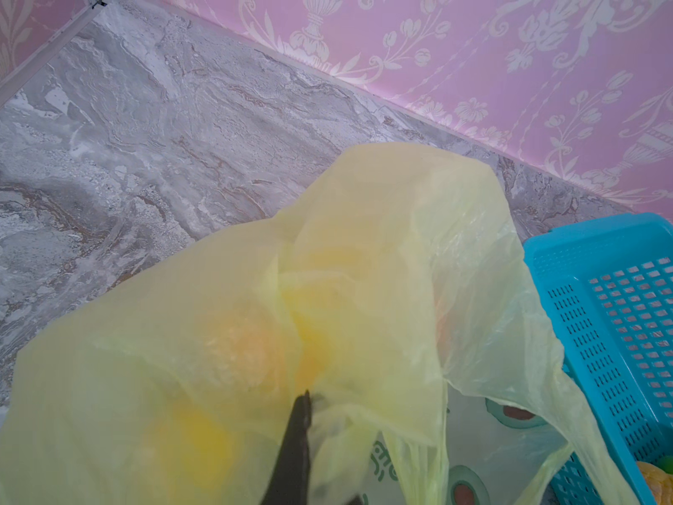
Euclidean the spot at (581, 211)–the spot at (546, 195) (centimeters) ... 7.1
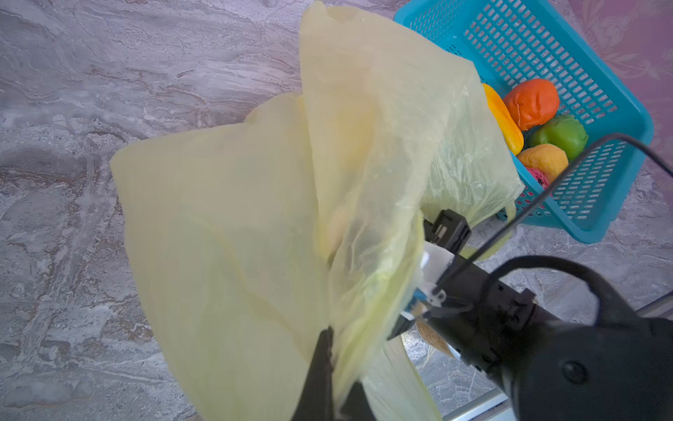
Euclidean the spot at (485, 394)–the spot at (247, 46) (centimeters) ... 56.6
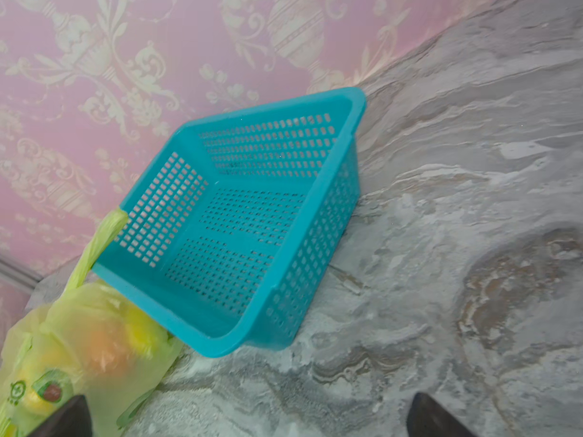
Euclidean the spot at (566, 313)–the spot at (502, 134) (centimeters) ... 16.9
